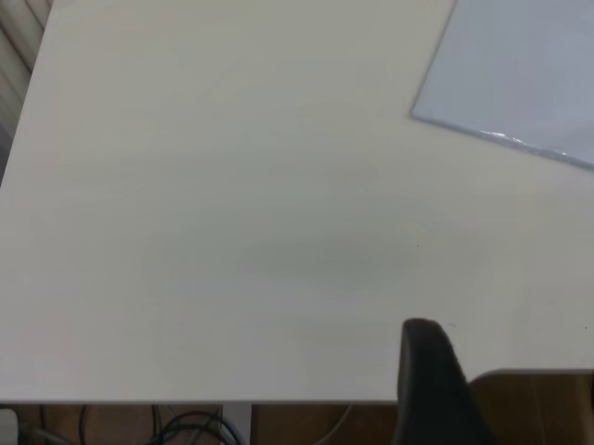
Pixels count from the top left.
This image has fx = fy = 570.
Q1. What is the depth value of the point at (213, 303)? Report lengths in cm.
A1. It's 48.0 cm away.

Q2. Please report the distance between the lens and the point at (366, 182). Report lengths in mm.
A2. Roughly 525 mm.

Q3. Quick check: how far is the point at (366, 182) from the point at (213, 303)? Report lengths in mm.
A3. Best guess: 177 mm.

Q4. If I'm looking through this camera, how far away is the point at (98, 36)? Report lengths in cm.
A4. Depth: 61.8 cm.

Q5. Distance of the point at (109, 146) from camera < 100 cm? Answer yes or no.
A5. Yes

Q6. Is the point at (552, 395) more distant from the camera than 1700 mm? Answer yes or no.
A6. No

